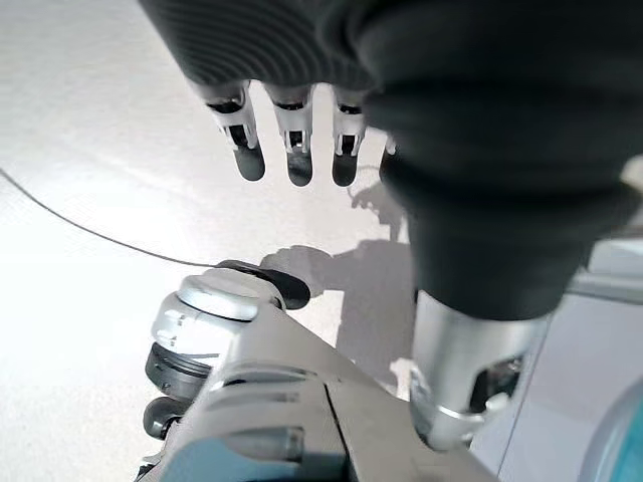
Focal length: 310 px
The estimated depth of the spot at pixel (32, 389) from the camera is 52.1 cm.
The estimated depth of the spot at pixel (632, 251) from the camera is 54.3 cm.
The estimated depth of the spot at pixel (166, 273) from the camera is 57.4 cm.
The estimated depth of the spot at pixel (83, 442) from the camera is 54.1 cm.
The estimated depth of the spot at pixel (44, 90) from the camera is 52.8 cm.
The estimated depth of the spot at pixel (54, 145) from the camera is 53.2 cm.
